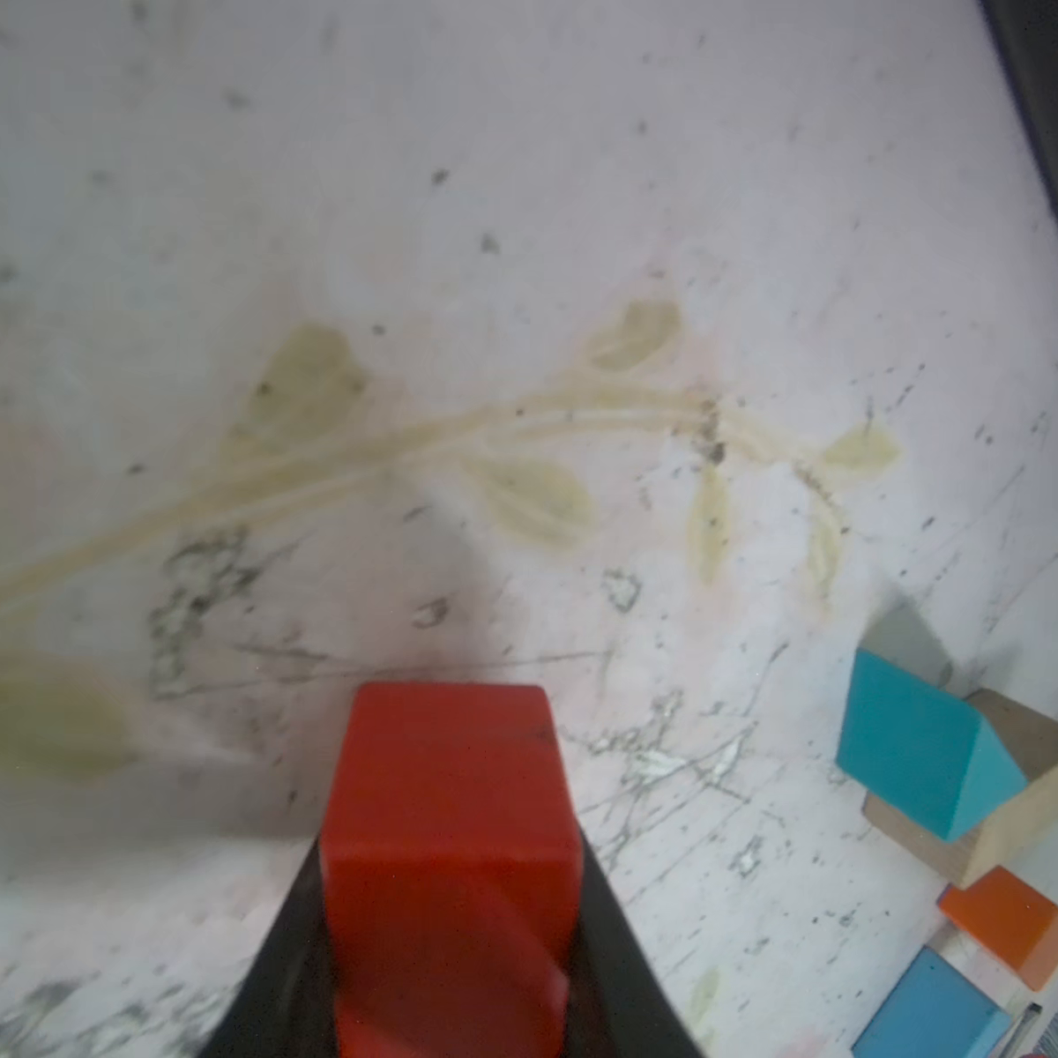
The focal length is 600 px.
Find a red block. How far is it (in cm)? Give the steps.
Location: (450, 843)
Endpoints: (323, 870), (581, 870)
Size in the image = 581 - 323 = 258 px
Real size ~ 2.9 cm
Depth = focal length * real size / size in the image = 600 * 2.9 / 258 = 6.7 cm
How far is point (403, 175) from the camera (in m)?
0.076
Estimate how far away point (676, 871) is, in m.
0.156
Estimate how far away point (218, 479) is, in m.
0.077
